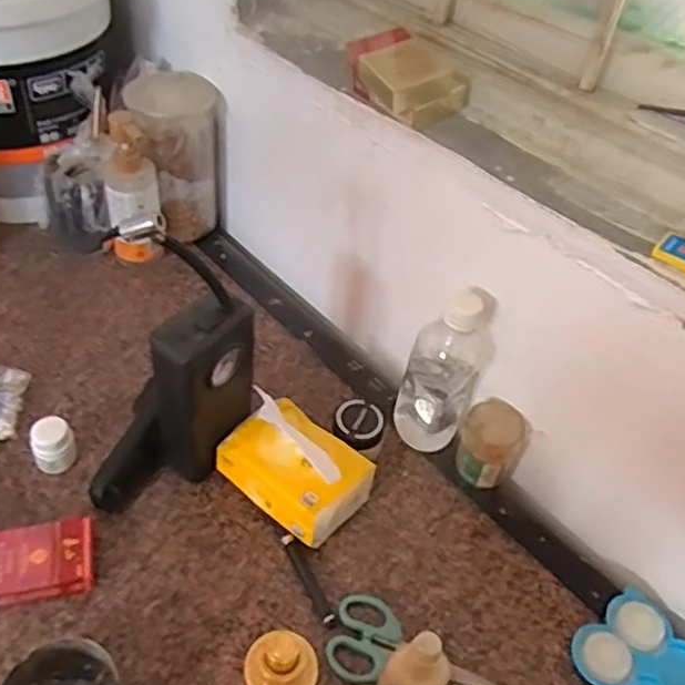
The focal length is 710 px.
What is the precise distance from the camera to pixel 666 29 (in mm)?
559

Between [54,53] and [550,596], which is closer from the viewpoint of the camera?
[550,596]

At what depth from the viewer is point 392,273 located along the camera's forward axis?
71.7cm

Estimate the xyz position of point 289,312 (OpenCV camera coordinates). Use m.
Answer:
(-0.062, -0.036, 0.832)

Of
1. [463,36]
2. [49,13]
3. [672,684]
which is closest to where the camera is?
[672,684]

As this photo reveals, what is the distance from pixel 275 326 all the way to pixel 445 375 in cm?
21.5

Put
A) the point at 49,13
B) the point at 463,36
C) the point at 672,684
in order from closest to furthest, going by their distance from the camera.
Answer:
the point at 672,684, the point at 463,36, the point at 49,13

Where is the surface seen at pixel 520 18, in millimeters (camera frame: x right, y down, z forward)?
(158, -289, 629)

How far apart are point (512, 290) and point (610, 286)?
0.09 m

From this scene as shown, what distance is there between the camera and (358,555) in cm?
62.7

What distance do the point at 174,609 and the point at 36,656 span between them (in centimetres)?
11.0

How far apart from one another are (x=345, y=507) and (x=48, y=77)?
1.843ft

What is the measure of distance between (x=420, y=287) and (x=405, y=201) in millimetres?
90

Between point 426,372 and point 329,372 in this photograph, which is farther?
point 329,372

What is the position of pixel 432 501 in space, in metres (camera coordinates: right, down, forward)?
(0.083, 0.146, 0.673)

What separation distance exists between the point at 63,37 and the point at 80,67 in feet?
0.12

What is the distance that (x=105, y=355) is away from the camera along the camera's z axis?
0.75m

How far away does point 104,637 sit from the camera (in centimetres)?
55.7

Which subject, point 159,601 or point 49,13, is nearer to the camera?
point 159,601

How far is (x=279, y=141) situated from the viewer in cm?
77.2

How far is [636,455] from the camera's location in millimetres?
591

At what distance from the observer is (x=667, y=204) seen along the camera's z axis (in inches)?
20.91

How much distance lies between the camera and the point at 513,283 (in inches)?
23.64
